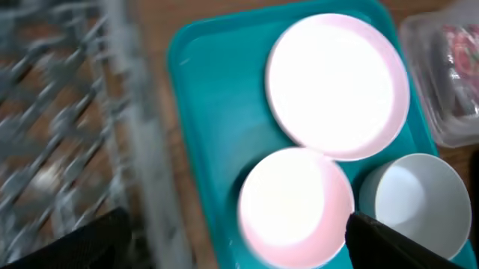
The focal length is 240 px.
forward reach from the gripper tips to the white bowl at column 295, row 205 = 15 cm.
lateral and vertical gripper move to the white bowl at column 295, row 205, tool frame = 6 cm right; 13 cm down.
